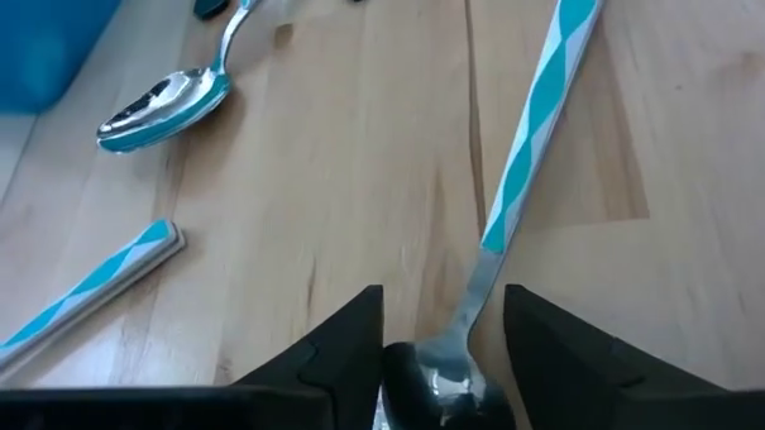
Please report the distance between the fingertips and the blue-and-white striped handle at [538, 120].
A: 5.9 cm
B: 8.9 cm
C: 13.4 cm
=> A: 5.9 cm
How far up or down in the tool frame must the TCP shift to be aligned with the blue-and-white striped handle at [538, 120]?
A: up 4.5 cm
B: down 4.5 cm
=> A: up 4.5 cm
